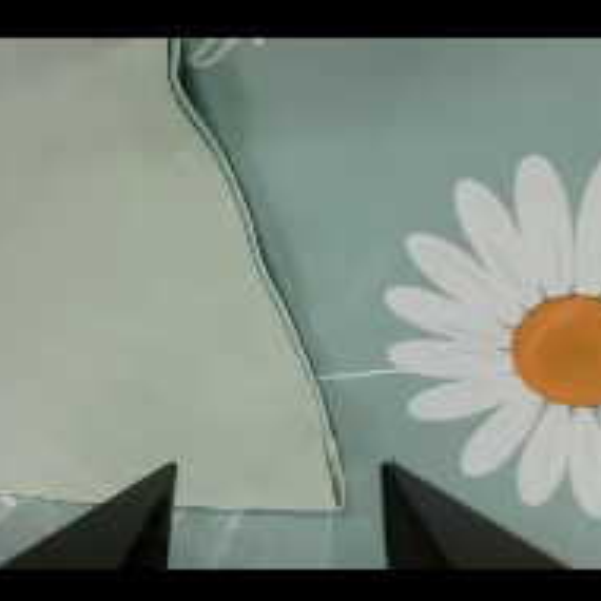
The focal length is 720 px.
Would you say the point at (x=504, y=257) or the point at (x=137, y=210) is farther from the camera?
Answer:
point at (x=137, y=210)
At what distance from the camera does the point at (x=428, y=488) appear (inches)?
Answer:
6.8
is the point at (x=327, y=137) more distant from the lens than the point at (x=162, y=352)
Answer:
no
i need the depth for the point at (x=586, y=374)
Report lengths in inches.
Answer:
8.8
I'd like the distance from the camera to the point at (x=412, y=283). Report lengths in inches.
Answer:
9.2
